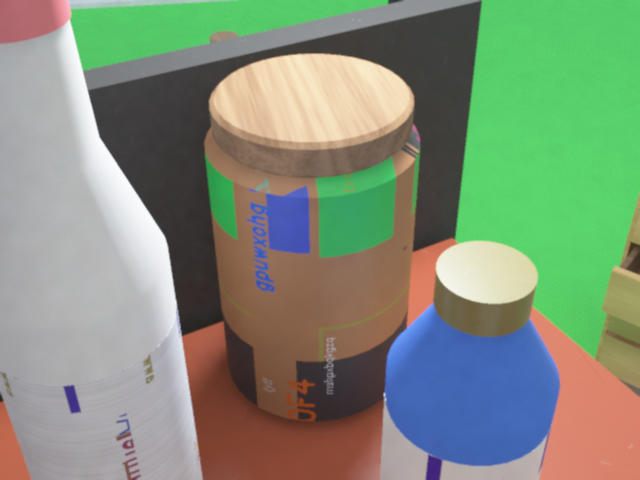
Distance between point [187, 359] and the jar seen at [312, 229] please
approximately 13.8 cm
Distance between point [610, 81] and the bottle seen at [471, 375] please
approximately 218.9 cm
Distance between point [508, 248] and point [60, 409] please
approximately 14.5 cm
Distance between point [132, 247] and point [491, 456] please
approximately 12.6 cm
depth of the jar seen at [312, 229]
approximately 30.2 cm
Has the bottle seen at [471, 375] got more than 54 cm of space between it and the camera? (Y/N)
N
